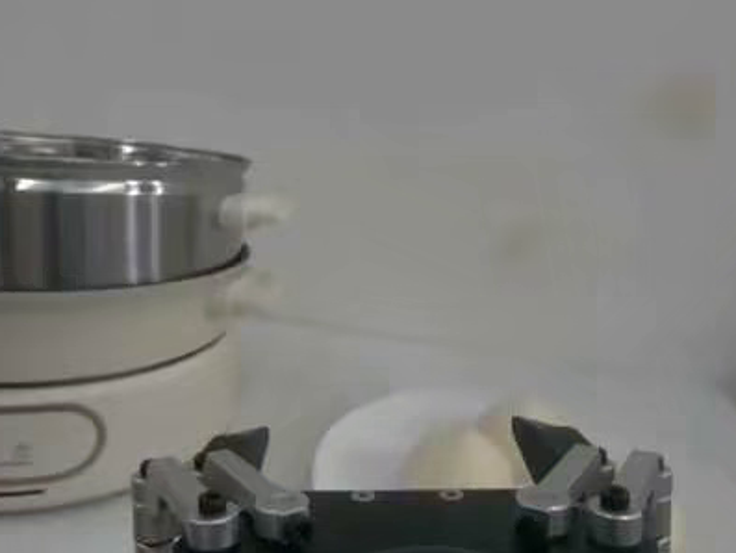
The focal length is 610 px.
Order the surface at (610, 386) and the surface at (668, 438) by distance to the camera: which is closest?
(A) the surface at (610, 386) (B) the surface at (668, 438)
(B) the surface at (668, 438)
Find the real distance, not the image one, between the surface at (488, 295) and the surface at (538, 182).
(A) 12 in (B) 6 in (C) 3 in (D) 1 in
(B) 6 in
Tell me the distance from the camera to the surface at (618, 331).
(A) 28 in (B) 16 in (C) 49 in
(A) 28 in
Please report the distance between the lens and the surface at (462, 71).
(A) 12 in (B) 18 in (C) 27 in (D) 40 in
(C) 27 in
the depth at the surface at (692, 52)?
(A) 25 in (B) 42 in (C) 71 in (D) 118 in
(A) 25 in
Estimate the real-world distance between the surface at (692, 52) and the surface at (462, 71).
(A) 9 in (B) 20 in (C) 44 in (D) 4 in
(A) 9 in
